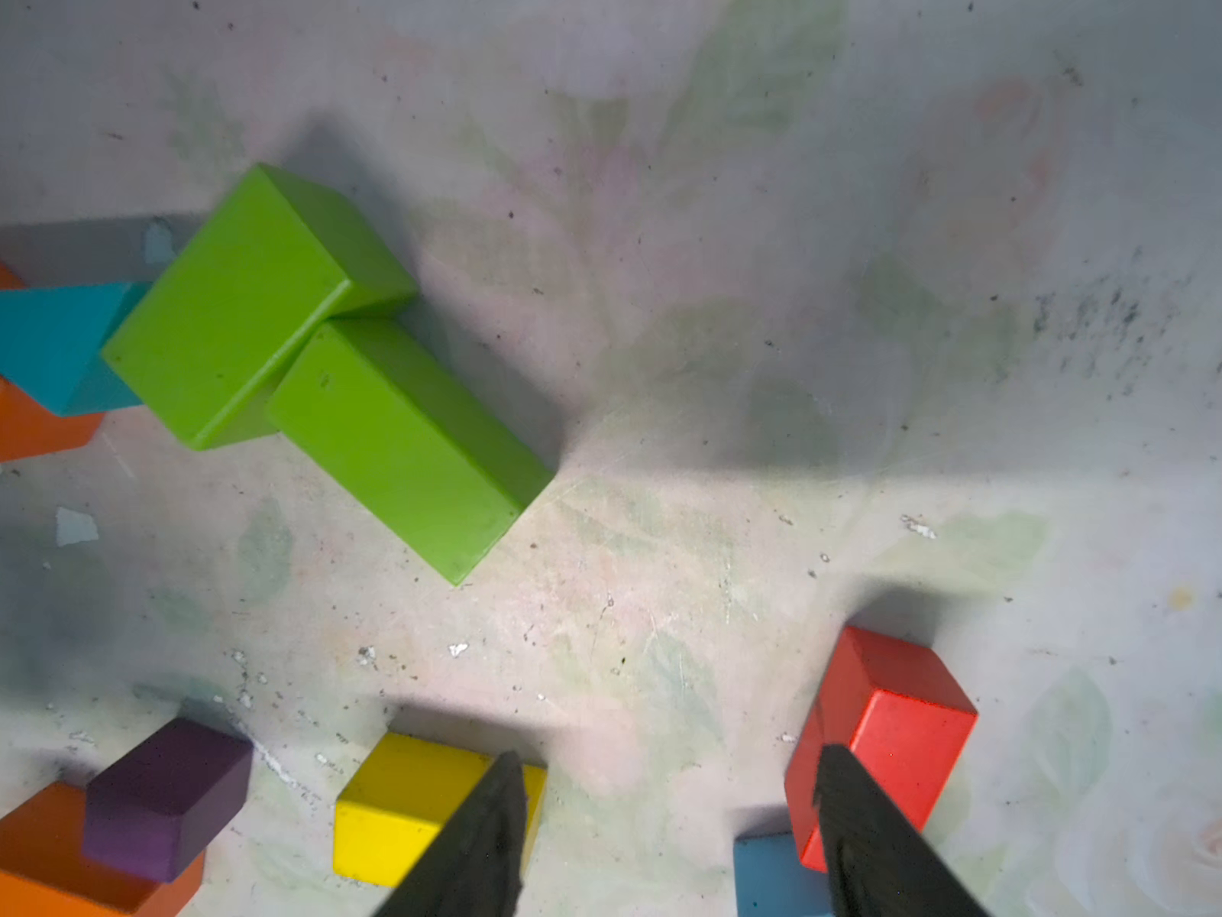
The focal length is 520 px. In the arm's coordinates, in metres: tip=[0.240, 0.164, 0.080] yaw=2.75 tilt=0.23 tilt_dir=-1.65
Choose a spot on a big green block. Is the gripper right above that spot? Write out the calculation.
Big green block: at (284, 262)
Where the gripper would land: (675, 585)
Error right in the image ≈ -0.087 m
Error up in the image ≈ 0.085 m
Image right, in the arm's axes = (cos(yaw), sin(yaw)) = (cos(2.75), sin(2.75)) = (-0.924, 0.382)
Image up, in the arm's axes = (-sin(yaw), cos(yaw)) = (-0.382, -0.924)
Move = error right × image right + error up × image up = -0.087 × (-0.924, 0.382) + 0.085 × (-0.382, -0.924) = (0.048, -0.112) m
Goal = tip + move = (0.240, 0.164) + (0.048, -0.112) = (0.288, 0.052) m
Length of the move = √(0.048² + (-0.112)²) = 0.122 m
Lined up (within 0.02 m)? 0.122 ≥ 0.02, so no
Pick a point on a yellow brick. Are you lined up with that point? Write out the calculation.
Yellow brick: at (412, 785)
Where the gripper would land: (675, 585)
Error right in the image ≈ -0.083 m
Error up in the image ≈ -0.060 m
Image right, in the arm's axes = (cos(yaw), sin(yaw)) = (cos(2.75), sin(2.75)) = (-0.924, 0.382)
Image up, in the arm's axes = (-sin(yaw), cos(yaw)) = (-0.382, -0.924)
Move = error right × image right + error up × image up = -0.083 × (-0.924, 0.382) + (-0.060) × (-0.382, -0.924) = (0.100, 0.024) m
Goal = tip + move = (0.240, 0.164) + (0.100, 0.024) = (0.340, 0.188) m
Length of the move = √(0.100² + 0.024²) = 0.103 m
Lined up (within 0.02 m)? 0.103 ≥ 0.02, so no
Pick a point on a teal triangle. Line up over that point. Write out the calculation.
Teal triangle: at (50, 367)
Where the gripper would land: (675, 585)
Error right in the image ≈ -0.149 m
Error up in the image ≈ 0.063 m
Image right, in the arm's axes = (cos(yaw), sin(yaw)) = (cos(2.75), sin(2.75)) = (-0.924, 0.382)
Image up, in the arm's axes = (-sin(yaw), cos(yaw)) = (-0.382, -0.924)
Move = error right × image right + error up × image up = -0.149 × (-0.924, 0.382) + 0.063 × (-0.382, -0.924) = (0.114, -0.115) m
Goal = tip + move = (0.240, 0.164) + (0.114, -0.115) = (0.354, 0.049) m
Length of the move = √(0.114² + (-0.115)²) = 0.162 m
Lined up before the move (within 0.02 m)? 0.162 ≥ 0.02, so no
